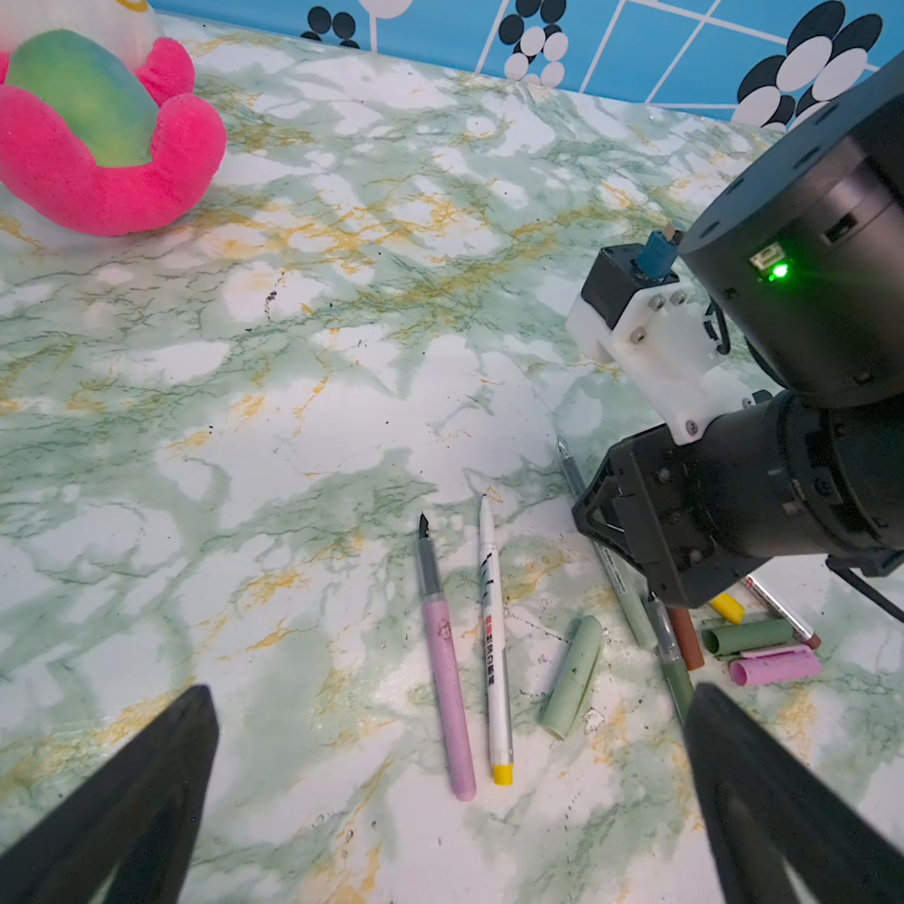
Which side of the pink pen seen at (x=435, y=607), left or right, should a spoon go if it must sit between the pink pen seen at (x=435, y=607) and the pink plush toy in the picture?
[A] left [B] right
[A] left

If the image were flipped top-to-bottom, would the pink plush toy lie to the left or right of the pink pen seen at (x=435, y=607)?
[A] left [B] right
[A] left

